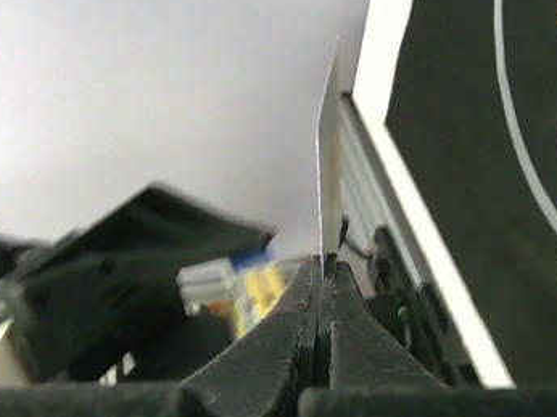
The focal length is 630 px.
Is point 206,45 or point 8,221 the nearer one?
point 206,45

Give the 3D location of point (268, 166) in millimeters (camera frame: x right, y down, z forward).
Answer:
(-12, -53, 801)

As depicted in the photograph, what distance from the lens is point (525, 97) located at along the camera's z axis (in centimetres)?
35.5

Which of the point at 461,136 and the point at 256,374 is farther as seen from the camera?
the point at 461,136

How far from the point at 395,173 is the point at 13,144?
409 mm

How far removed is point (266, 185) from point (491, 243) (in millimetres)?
444

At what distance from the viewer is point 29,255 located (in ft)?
1.110

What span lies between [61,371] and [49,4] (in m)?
0.389

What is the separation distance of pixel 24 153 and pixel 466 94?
496 millimetres

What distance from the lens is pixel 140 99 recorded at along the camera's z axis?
2.274 feet

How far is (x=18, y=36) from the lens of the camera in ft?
2.019

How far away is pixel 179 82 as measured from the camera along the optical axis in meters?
0.686

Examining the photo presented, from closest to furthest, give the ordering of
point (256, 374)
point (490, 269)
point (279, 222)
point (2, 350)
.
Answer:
point (256, 374) → point (2, 350) → point (490, 269) → point (279, 222)

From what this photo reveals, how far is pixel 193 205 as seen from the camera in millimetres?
345

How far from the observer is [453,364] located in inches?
19.56

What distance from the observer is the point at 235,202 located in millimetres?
834

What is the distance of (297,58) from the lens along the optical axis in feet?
2.260

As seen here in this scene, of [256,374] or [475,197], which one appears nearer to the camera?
[256,374]

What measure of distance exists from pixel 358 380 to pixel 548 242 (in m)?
0.306

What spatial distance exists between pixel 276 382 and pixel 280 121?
0.684 meters

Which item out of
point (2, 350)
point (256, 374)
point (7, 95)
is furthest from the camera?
point (7, 95)

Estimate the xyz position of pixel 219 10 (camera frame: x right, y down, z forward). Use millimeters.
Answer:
(-57, -197, 632)

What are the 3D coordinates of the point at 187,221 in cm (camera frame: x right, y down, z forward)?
(-4.6, 0.6, 33.7)
